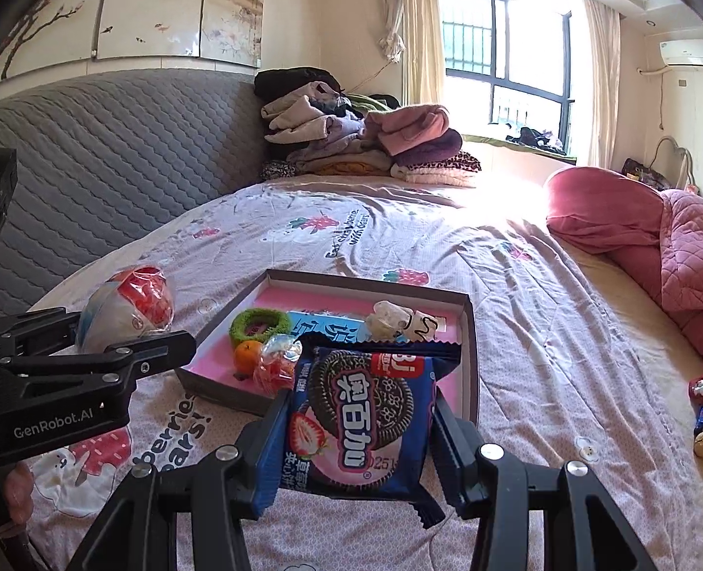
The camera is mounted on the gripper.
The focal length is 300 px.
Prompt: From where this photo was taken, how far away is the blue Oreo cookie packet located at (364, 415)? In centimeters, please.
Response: 9.2 cm.

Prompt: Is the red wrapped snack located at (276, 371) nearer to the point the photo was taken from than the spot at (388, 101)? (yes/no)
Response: Yes.

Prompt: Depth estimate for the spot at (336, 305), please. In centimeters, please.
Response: 41.3 cm.

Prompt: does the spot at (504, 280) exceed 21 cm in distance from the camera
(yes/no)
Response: Yes.

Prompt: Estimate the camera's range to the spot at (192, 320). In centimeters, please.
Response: 38.1 cm.

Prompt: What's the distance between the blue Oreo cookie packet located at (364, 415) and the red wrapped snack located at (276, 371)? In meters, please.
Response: 0.172 m.

